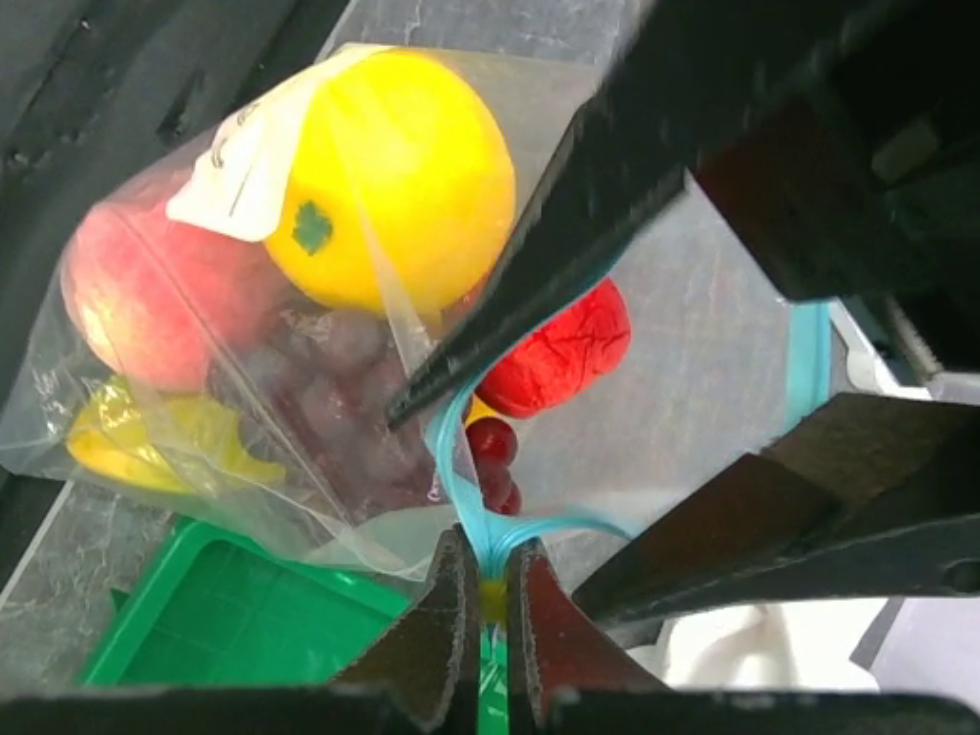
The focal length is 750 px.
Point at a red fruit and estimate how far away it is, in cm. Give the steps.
Pixel: (580, 346)
Endpoints: (494, 410), (626, 311)
Apparent size = sqrt((626 - 494)^2 + (410 - 311)^2) = 165 px
Physical size ≈ 5.4 cm
Depth = focal length * physical size / apparent size = 750 * 5.4 / 165 = 24.5 cm
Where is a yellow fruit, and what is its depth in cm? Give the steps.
Pixel: (403, 171)
Endpoints: (365, 308), (442, 65)
Apparent size = sqrt((442 - 365)^2 + (308 - 65)^2) = 255 px
Physical size ≈ 7.0 cm
Depth = focal length * physical size / apparent size = 750 * 7.0 / 255 = 20.6 cm
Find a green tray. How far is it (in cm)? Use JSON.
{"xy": [221, 616], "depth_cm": 36.5}
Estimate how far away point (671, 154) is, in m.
0.10
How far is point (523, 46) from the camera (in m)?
0.38
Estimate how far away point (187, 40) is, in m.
0.30
